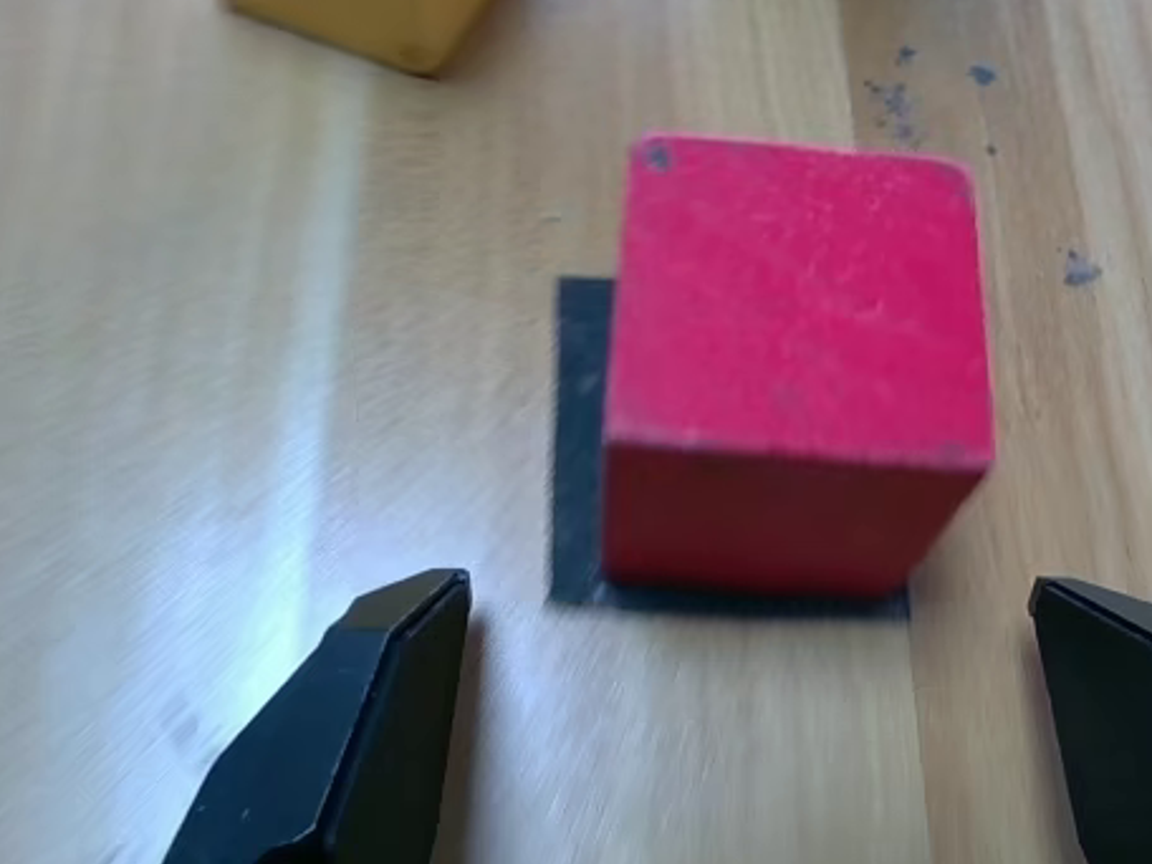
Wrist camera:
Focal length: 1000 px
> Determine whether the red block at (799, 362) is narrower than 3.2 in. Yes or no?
Yes.
